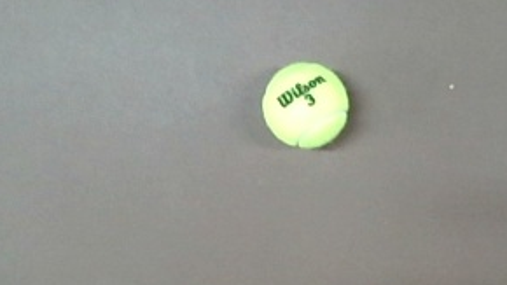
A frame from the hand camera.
**I'm curious how wide the tennis ball at (306,95) is.**
2.7 in

**At what distance from the camera does the tennis ball at (306,95) appear?**
20.5 in

